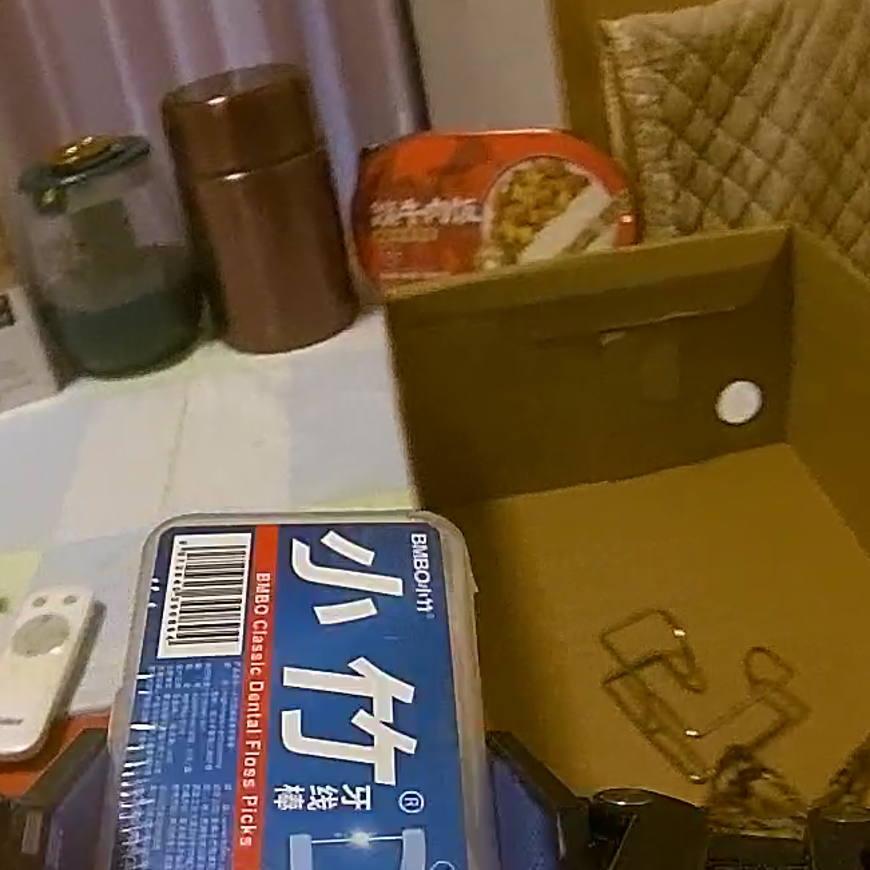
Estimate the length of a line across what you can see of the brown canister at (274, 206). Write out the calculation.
True size ~ 9.9 cm
Edges: (198, 226), (334, 191)
Apparent size = sqrt((334 - 198)**2 + (226 - 191)**2) = 140 px
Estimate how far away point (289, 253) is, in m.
0.693
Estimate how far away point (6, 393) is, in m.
0.733
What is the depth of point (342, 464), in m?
0.589
